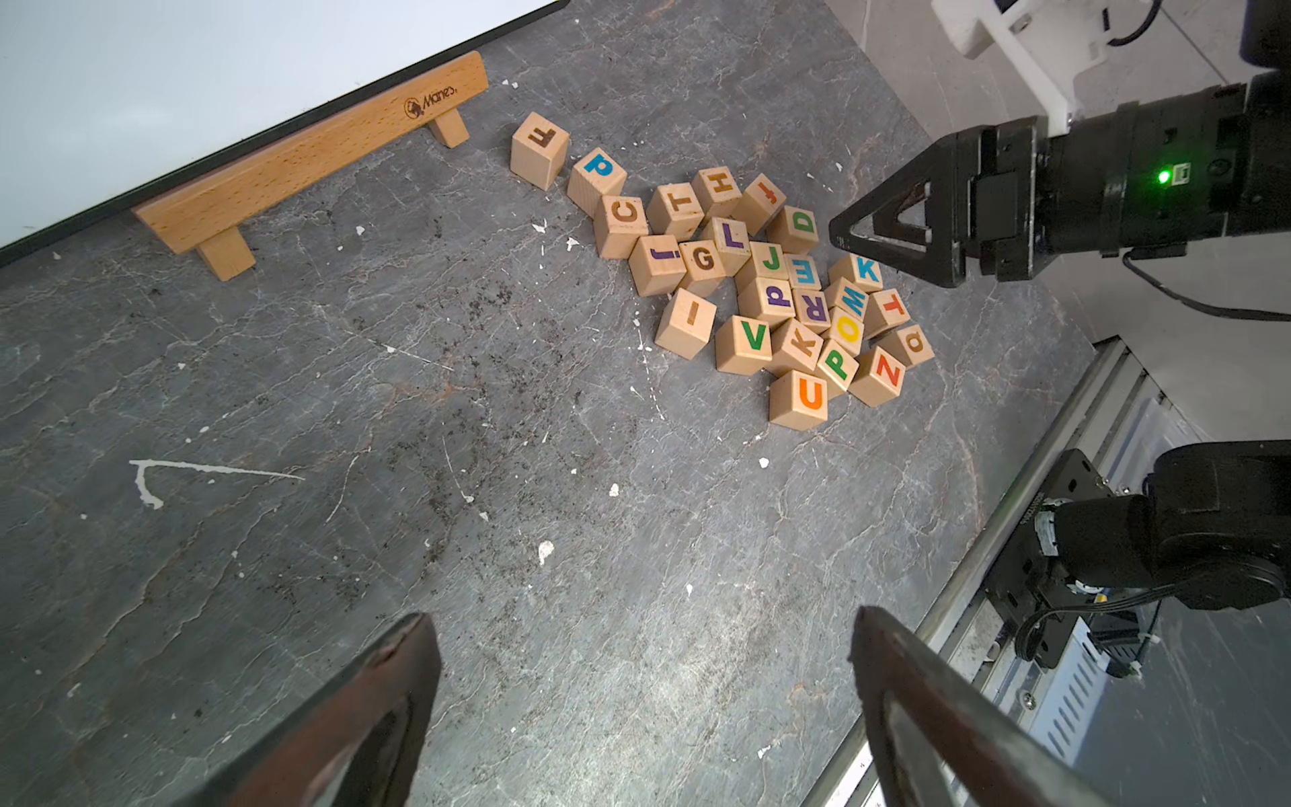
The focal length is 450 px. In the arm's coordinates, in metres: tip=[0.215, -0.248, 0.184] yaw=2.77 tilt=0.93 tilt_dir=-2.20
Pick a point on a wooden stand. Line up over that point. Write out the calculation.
Wooden stand: at (195, 216)
Spot straight below the gripper: (541, 618)
Gap right in the picture: about -0.176 m
Gap up in the picture: about 0.156 m
Picture right, in the arm's axes = (cos(yaw), sin(yaw)) = (cos(2.77), sin(2.77)) = (-0.932, 0.363)
Picture up, in the arm's axes = (-sin(yaw), cos(yaw)) = (-0.363, -0.932)
Move = gap right * picture right + gap up * picture up = -0.176 * (-0.932, 0.363) + 0.156 * (-0.363, -0.932) = (0.107, -0.209) m
Goal = tip + move = (0.215, -0.248) + (0.107, -0.209) = (0.322, -0.457) m
Length of the move = sqrt(0.107^2 + (-0.209)^2) = 0.235 m
Already lined up (within 0.02 m)? 0.235 >= 0.02, so no
